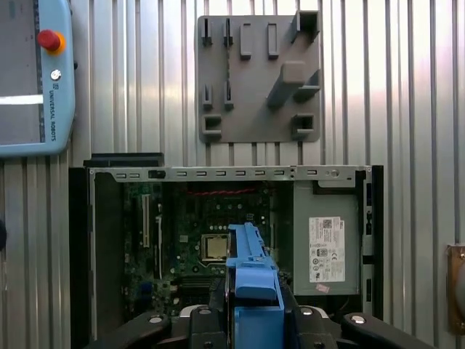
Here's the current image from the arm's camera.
### Would light from a torch held at the blue carrier have to travel left or right across the picture to reach the teach pendant?
left

### To narrow the gap between the teach pendant and the blue carrier by nudging only the blue carrier, which side of the blue carrier do you touch, right or left, in the camera's view?
right

### If they were exactly equal in size, which would fill more of the frame: the blue carrier or the teach pendant?
the blue carrier

